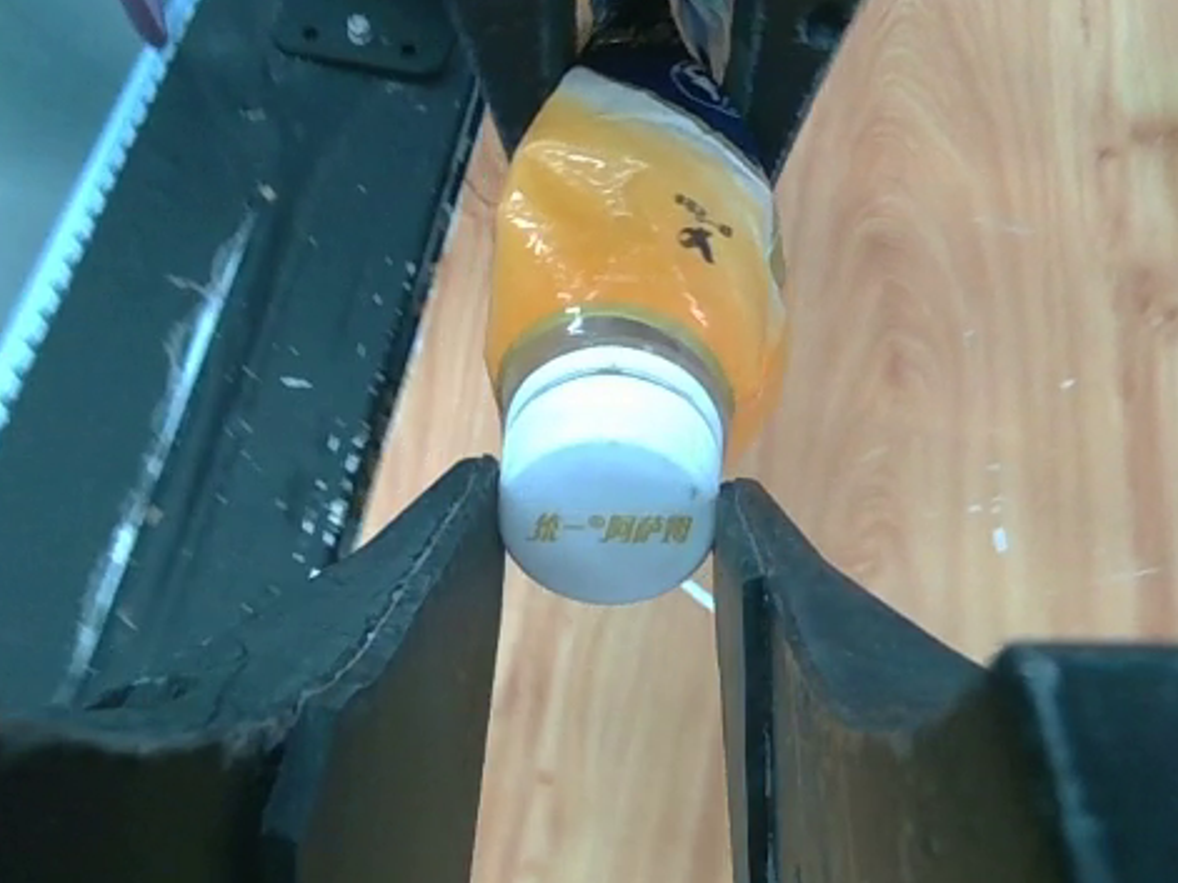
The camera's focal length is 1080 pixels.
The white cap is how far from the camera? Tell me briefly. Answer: Its depth is about 13.4 cm.
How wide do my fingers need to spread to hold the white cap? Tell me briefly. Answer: Looks like 2.8 cm.
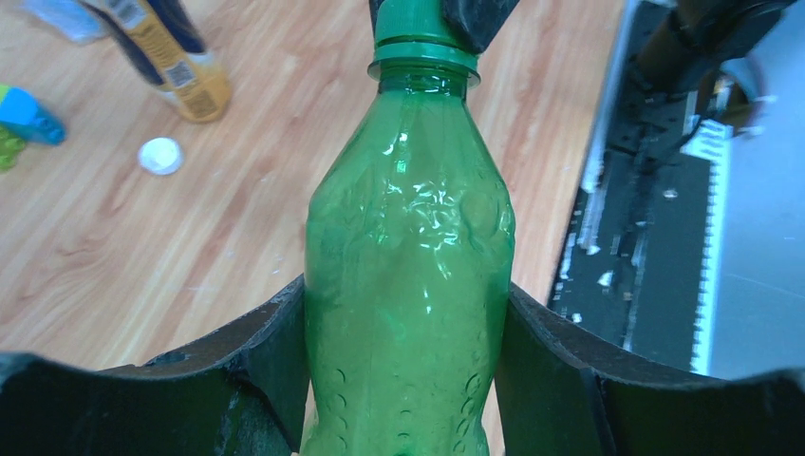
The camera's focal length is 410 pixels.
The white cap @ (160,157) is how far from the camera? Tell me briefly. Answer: Its depth is about 34.1 cm.
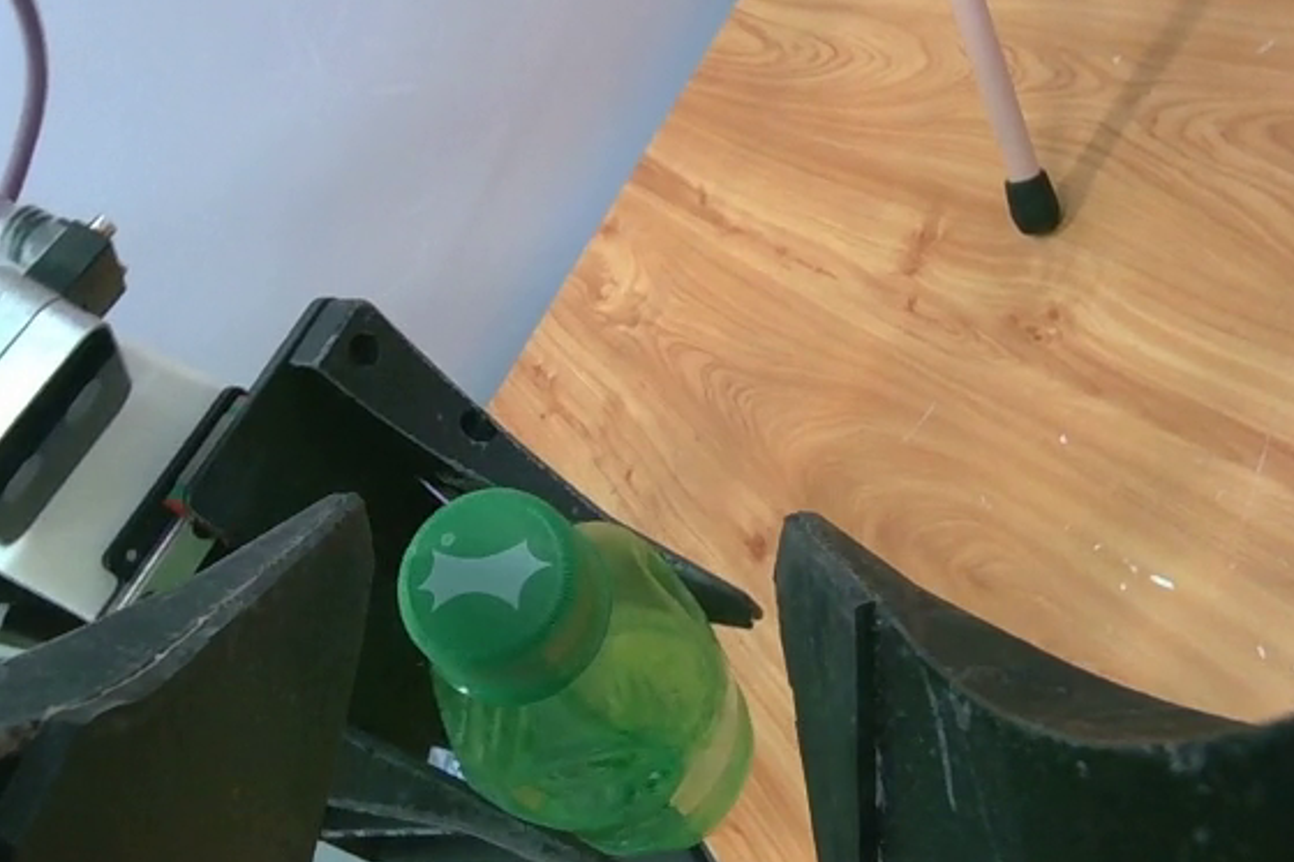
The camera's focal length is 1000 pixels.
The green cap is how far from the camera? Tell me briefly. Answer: Its depth is about 14.7 cm.
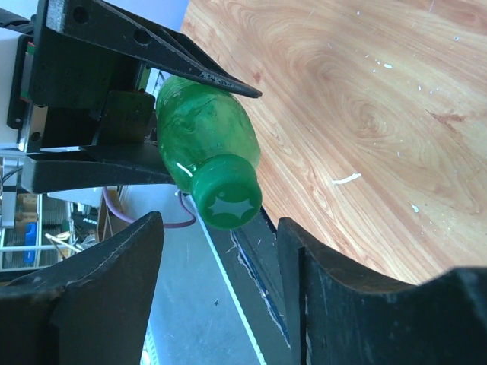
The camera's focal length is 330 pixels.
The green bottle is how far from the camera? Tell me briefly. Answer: Its depth is about 16.0 cm.
